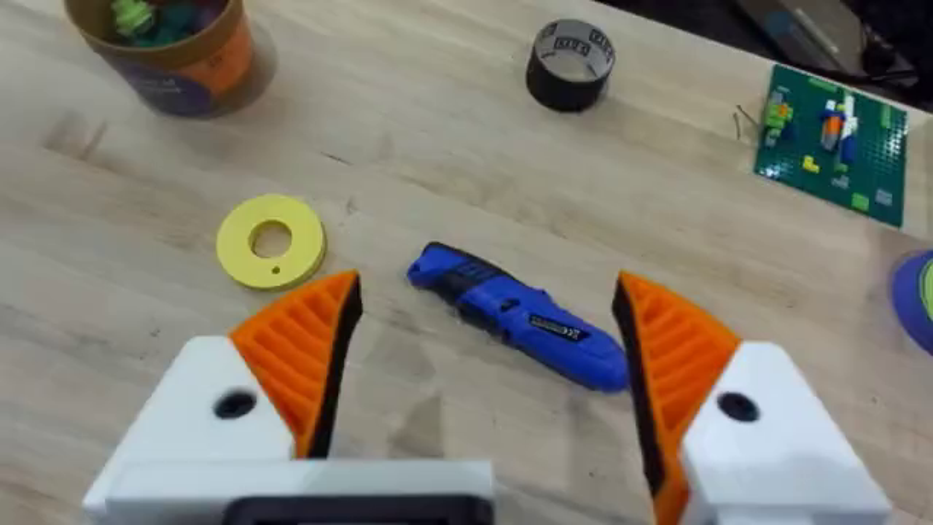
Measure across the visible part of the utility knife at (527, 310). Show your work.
Physical span ≈ 5.2 cm
Endpoints: (509, 344), (540, 289)
Span in pixels = sqrt((540 - 509)^2 + (344 - 289)^2) = 63 px
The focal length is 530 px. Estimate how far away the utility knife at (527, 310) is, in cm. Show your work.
Distance = focal length * physical span / span in pixels = 530 * 5.2 / 63 = 43.7 cm
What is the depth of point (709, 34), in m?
1.914
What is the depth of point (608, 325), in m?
0.481
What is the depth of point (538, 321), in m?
0.432
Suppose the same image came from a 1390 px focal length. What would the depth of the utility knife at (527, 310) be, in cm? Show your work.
Distance = focal length * physical span / span in pixels = 1390 * 5.2 / 63 = 114.7 cm
